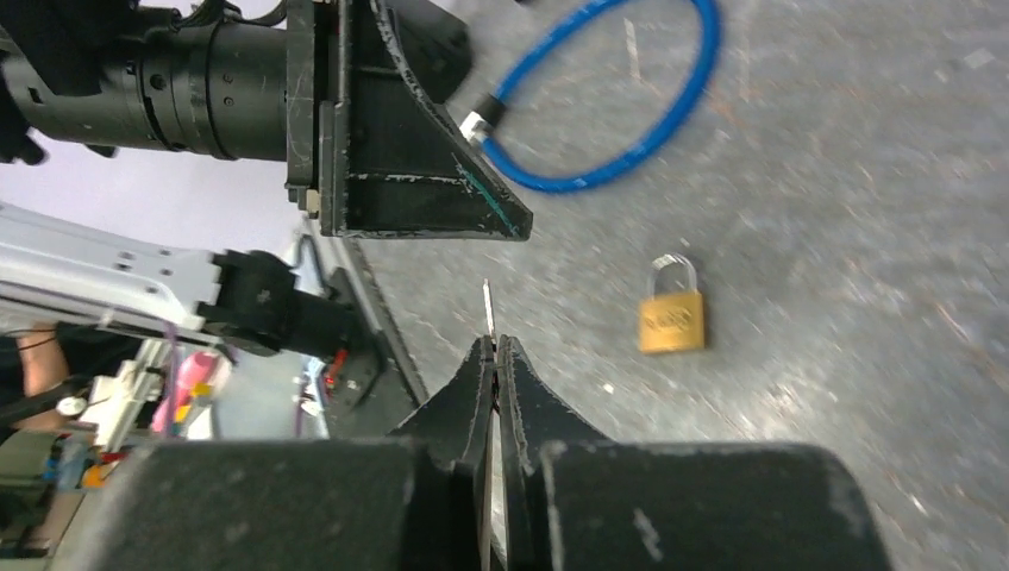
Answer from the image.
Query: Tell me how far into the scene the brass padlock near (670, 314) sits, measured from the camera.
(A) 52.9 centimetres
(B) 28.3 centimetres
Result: (B) 28.3 centimetres
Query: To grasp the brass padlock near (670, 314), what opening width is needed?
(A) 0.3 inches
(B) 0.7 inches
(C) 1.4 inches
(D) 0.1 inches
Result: (C) 1.4 inches
